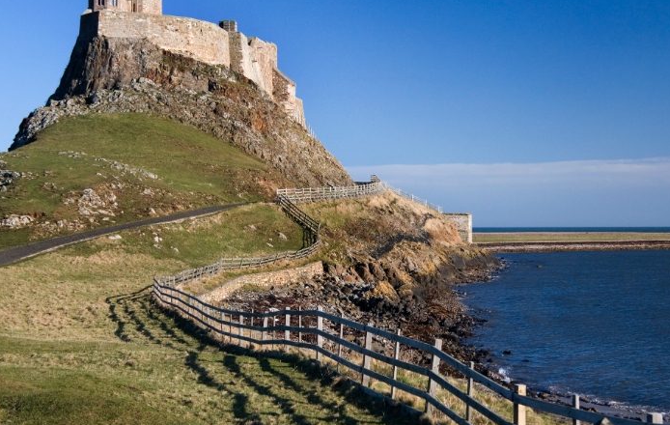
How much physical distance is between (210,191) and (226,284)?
2970cm

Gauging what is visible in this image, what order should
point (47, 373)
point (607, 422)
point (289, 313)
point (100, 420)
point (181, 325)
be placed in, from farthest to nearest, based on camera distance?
1. point (181, 325)
2. point (289, 313)
3. point (47, 373)
4. point (100, 420)
5. point (607, 422)

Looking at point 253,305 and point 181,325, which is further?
point 253,305

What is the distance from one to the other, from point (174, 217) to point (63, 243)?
12889 mm

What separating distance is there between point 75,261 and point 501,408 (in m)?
36.4

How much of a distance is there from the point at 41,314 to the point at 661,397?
27.8 m

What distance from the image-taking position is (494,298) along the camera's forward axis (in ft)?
243

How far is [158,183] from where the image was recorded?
72903mm

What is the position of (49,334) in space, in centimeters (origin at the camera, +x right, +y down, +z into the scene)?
(-1125, 483, 3175)

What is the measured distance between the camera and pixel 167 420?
15451 millimetres

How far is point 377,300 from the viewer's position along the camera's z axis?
2225 inches

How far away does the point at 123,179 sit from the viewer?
231 ft

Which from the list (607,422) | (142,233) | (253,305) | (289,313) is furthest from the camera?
(142,233)

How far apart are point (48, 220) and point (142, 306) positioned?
77.2 feet

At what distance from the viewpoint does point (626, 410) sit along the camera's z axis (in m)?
30.8

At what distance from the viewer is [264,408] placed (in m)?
18.2

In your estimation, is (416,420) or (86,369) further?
(86,369)

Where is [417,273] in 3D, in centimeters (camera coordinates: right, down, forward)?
(819, 609, 7828)

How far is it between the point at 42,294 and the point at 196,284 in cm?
848

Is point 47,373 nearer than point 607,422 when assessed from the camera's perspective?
No

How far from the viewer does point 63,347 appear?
86.1 ft

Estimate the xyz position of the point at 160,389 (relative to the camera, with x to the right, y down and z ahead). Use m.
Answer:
(-4.26, 4.35, 19.60)

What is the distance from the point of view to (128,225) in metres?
61.3
